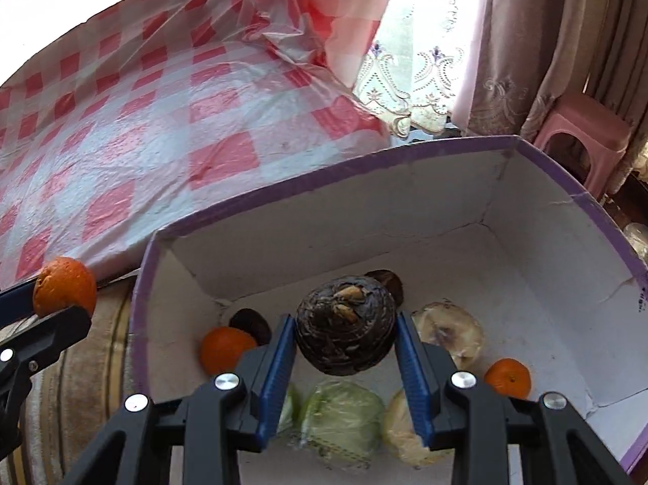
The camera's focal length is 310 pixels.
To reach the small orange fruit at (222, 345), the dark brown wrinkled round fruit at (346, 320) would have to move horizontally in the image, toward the left.
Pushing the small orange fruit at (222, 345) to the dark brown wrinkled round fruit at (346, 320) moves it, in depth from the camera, closer
